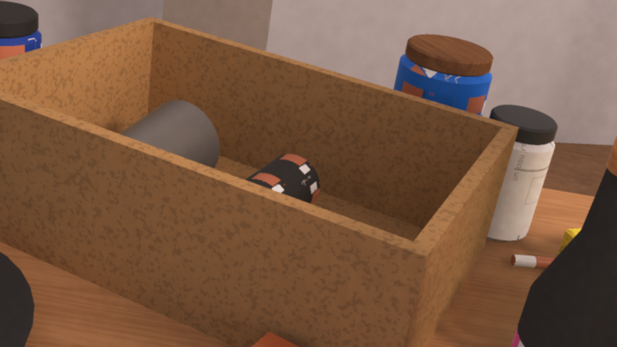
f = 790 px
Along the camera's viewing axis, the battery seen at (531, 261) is 27in out.
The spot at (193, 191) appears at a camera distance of 20in.
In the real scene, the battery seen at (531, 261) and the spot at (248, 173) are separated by 11in, point to point.
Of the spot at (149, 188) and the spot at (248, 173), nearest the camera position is the spot at (149, 188).
